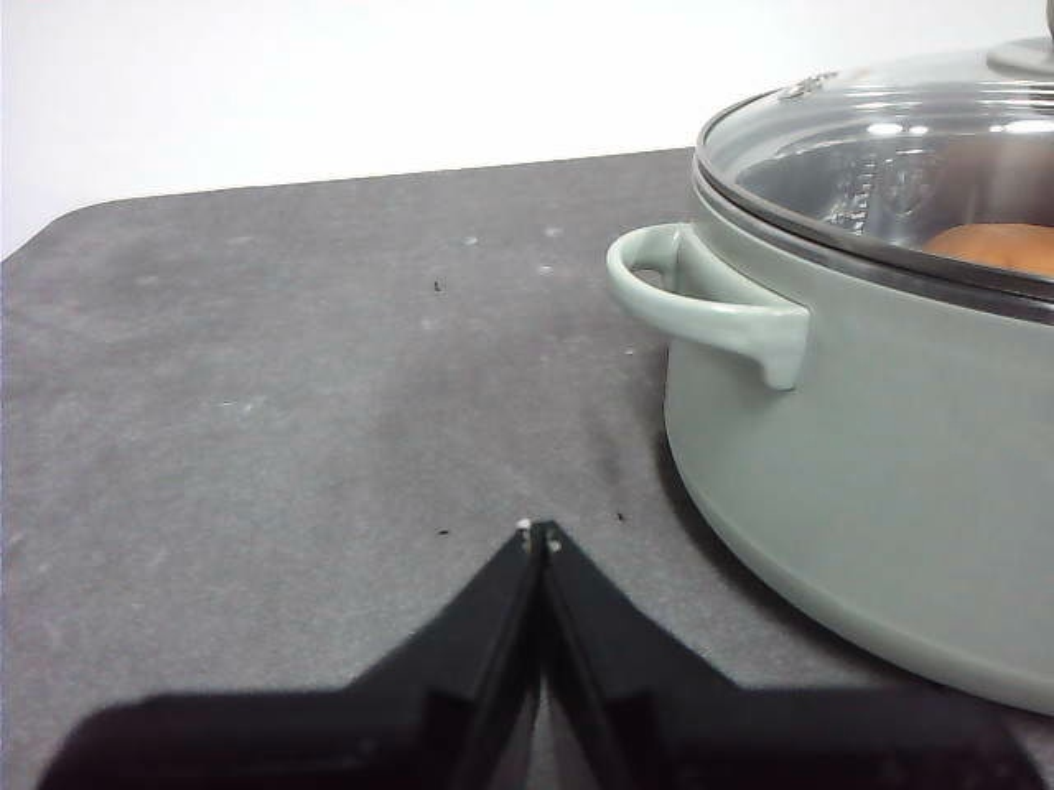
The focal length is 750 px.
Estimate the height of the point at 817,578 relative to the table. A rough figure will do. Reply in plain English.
It's 4 cm up.
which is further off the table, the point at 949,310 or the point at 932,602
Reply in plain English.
It's the point at 949,310.
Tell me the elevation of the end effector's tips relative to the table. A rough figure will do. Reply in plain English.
I'd estimate 12 cm.
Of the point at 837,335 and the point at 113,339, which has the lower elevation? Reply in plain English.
It's the point at 113,339.
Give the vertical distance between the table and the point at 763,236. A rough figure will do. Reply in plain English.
Its height is 13 cm.
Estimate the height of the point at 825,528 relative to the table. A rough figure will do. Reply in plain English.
Its height is 6 cm.
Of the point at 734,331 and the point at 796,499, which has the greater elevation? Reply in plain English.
It's the point at 734,331.
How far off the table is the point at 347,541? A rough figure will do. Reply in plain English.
It's 0 cm up.
